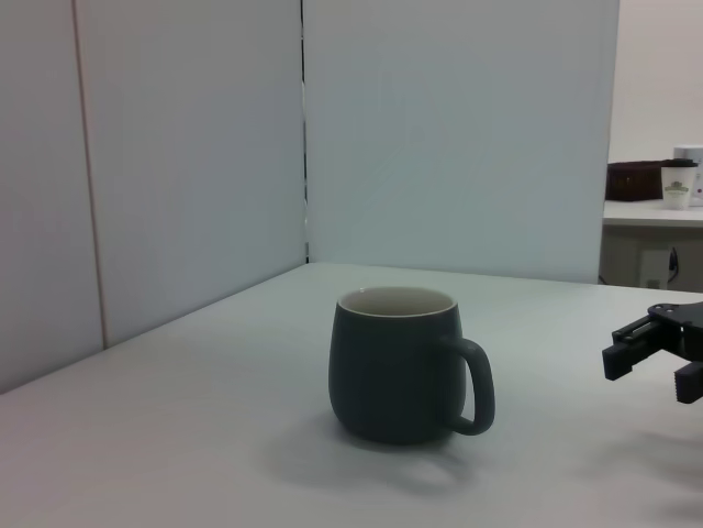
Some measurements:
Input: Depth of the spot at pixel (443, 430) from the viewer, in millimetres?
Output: About 433 millimetres
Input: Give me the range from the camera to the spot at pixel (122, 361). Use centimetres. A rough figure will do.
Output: About 59 centimetres
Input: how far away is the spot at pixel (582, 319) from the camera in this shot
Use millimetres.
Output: About 688 millimetres
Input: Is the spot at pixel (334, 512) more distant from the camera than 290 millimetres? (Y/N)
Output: Y
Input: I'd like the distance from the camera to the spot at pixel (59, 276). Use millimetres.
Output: About 567 millimetres
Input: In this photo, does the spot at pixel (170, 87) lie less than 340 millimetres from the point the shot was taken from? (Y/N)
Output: N
